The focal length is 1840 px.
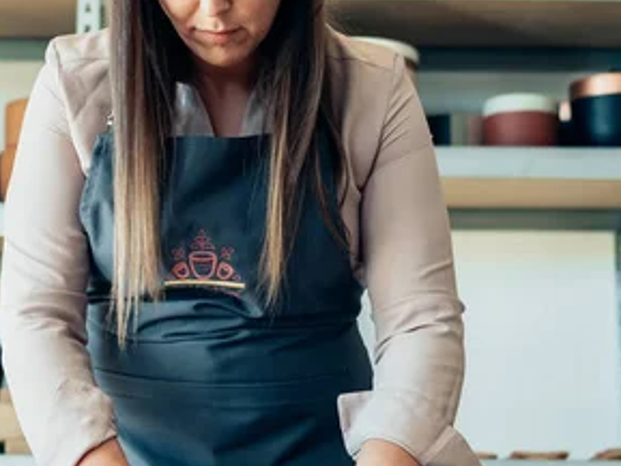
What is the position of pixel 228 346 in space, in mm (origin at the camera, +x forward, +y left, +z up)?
(1730, 77, -107)

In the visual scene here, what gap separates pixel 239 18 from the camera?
64.6 inches

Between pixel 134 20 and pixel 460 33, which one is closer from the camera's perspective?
pixel 134 20

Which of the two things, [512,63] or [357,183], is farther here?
[512,63]

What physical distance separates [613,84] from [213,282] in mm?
1536

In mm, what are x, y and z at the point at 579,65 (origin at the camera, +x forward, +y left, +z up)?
(3482, -506, 316)

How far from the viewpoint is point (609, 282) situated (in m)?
3.42

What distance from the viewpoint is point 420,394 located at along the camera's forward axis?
1.60 m

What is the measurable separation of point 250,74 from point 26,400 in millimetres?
408

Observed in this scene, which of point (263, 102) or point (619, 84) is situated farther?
point (619, 84)

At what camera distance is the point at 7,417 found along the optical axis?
118 inches

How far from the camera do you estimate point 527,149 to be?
3067mm

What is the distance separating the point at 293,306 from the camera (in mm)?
1741

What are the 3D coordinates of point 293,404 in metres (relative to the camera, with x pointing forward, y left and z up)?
(1.75, 0.02, -0.16)

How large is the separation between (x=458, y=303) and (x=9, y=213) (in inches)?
16.6

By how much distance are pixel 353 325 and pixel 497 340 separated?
160cm

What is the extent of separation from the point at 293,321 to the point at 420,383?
0.19 metres

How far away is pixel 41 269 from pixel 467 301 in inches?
71.5

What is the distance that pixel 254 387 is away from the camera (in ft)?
5.70

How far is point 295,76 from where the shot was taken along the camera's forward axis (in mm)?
1731

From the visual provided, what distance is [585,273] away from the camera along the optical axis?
11.2 feet
